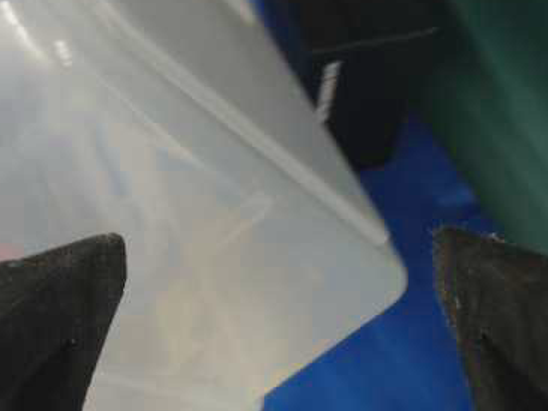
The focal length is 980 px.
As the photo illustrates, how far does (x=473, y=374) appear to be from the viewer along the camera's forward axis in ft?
0.446

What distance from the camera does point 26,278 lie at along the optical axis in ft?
0.398

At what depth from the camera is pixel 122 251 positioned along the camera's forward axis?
0.511ft

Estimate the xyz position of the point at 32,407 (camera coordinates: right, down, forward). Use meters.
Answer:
(-0.031, 0.026, 0.127)

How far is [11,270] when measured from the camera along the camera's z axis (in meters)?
0.125

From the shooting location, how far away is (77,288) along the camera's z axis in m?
0.133

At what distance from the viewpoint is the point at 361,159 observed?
44.2 cm

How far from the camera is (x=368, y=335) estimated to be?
408mm

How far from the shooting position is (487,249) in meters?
0.133

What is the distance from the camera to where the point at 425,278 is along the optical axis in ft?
1.398
